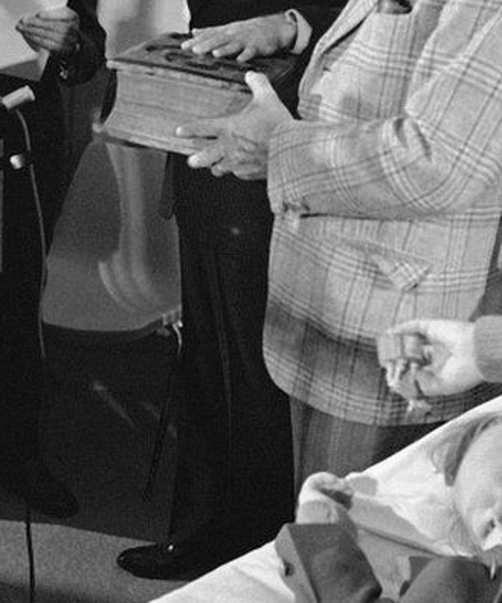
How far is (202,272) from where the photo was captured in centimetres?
228

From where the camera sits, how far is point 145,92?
196cm

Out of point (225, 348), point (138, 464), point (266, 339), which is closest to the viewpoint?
point (266, 339)

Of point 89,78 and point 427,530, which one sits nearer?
point 427,530

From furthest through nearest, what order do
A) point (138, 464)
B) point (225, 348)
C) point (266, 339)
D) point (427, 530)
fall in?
point (138, 464) → point (225, 348) → point (266, 339) → point (427, 530)

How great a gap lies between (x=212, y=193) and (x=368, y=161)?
2.31 feet

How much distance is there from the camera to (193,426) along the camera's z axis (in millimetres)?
2471

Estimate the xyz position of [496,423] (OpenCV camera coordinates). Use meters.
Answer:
(0.27, 0.13, 1.42)

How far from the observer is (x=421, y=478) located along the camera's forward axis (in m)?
1.56

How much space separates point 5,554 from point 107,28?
1.10 metres

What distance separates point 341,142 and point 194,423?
1019mm

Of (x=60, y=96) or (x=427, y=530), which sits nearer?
(x=427, y=530)

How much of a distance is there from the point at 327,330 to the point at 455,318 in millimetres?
177

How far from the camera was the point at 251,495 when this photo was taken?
242 centimetres

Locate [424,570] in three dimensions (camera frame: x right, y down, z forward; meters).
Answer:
(0.16, 0.24, 1.17)

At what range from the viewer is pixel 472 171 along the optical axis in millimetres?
1536

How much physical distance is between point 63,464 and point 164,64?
1.29m

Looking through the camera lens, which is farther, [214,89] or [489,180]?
[214,89]

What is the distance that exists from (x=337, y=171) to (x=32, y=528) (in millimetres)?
1370

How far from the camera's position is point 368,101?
5.28 feet

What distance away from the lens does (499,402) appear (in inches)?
66.7

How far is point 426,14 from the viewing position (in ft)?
5.10

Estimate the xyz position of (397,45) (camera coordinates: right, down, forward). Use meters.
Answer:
(0.18, -0.32, 1.57)
